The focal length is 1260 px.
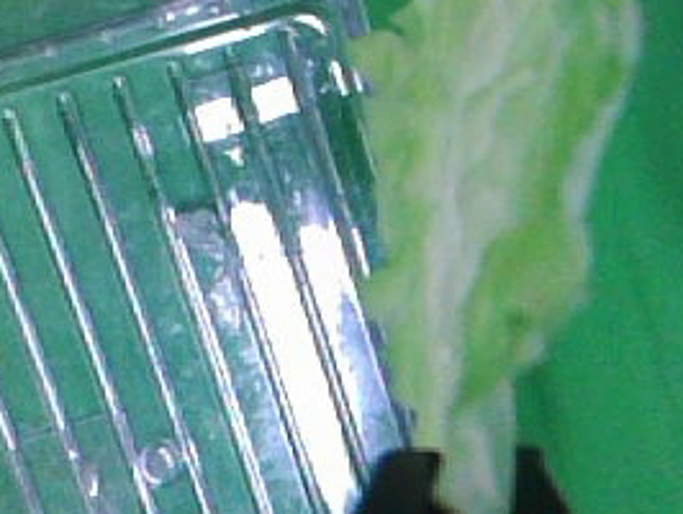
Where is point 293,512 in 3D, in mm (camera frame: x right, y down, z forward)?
(-10, 53, 266)

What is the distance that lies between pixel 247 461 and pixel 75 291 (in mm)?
49

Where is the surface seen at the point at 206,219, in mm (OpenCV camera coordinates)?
(-27, -7, 254)

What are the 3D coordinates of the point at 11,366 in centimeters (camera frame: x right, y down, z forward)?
(-6.6, 2.2, 26.2)

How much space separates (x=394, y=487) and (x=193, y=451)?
0.161 meters

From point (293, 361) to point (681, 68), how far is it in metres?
0.097

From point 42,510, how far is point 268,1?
11.4 cm

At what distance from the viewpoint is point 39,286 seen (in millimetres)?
258

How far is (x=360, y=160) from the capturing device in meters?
0.249

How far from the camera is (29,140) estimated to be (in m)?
0.251

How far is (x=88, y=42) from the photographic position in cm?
24.6

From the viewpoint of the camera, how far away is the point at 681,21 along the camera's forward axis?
0.791 ft

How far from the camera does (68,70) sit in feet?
0.812

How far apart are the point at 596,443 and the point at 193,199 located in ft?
0.317

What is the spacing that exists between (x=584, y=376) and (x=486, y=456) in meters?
0.159

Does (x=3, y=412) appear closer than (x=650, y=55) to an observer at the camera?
No

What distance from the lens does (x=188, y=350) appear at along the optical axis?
26.0 cm

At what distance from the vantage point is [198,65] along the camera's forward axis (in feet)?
0.807

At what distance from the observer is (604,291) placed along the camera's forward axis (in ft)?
0.834
